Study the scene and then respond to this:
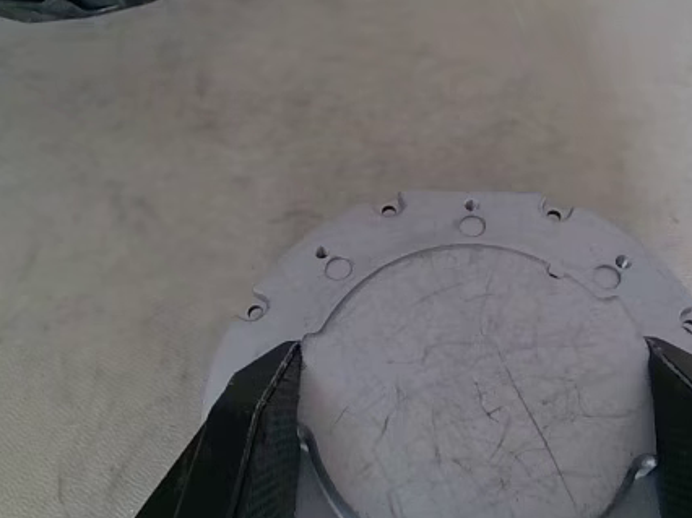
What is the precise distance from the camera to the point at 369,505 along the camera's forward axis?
92 mm

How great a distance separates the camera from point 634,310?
10.3 cm

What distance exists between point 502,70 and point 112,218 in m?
0.125

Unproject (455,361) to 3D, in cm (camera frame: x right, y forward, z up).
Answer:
(1.8, 10.1, -1.6)

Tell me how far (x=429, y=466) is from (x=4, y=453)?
111 millimetres

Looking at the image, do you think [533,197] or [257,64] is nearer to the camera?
[533,197]

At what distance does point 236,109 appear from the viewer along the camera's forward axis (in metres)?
0.202

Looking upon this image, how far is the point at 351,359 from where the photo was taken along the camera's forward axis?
10.4cm

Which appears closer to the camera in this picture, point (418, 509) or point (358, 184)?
point (418, 509)

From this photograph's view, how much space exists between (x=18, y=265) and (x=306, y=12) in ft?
0.402

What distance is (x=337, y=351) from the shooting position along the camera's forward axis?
0.105 metres

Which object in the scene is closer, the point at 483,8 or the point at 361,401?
the point at 361,401

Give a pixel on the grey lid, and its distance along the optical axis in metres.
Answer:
(481, 418), 0.096 metres

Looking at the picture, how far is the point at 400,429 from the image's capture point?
97 mm

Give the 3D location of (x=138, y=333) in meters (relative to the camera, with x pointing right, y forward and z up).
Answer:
(-0.052, 0.166, -0.019)

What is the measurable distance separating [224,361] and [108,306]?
0.248 ft

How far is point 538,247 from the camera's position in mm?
110

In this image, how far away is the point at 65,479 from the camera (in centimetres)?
14.9
